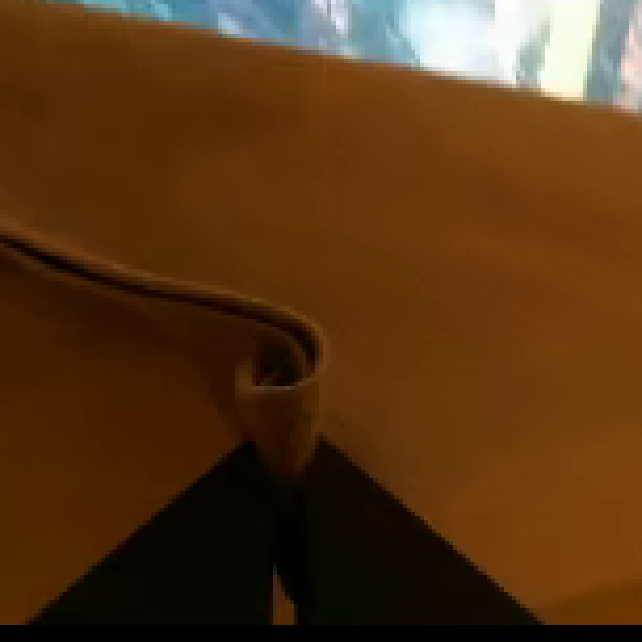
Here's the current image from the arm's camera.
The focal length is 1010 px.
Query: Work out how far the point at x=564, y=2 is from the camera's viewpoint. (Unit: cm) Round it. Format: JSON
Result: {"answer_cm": 31}
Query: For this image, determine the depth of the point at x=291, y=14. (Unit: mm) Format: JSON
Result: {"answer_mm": 258}
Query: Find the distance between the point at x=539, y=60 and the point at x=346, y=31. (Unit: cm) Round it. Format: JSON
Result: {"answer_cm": 7}
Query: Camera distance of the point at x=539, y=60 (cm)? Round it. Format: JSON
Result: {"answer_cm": 31}
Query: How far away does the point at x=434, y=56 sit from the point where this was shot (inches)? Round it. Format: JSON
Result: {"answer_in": 11}
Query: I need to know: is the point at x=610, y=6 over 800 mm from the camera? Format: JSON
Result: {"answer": false}
